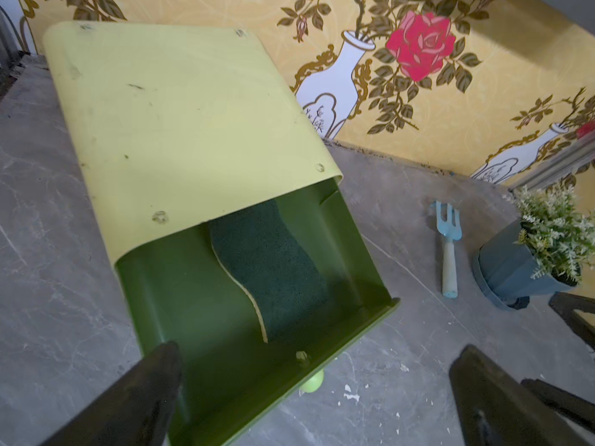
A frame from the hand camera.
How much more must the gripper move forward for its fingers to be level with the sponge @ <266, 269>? 13.1 cm.
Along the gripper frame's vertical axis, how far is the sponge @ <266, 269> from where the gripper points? Down: 7.4 cm.
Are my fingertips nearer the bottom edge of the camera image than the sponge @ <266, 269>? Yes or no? Yes.
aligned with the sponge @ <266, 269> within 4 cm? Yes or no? No.
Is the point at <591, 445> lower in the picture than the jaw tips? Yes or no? Yes.
